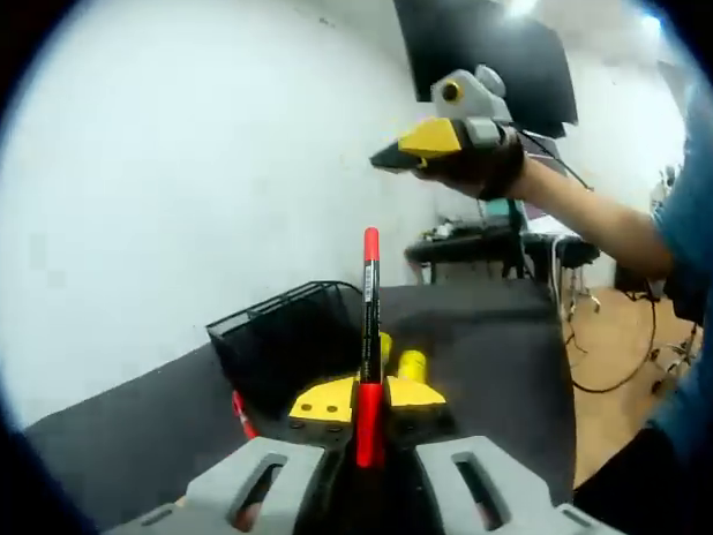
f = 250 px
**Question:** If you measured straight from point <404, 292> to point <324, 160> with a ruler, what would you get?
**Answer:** 63.1 cm

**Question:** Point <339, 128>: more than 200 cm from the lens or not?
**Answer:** no

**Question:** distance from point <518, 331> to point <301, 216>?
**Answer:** 72.2 cm

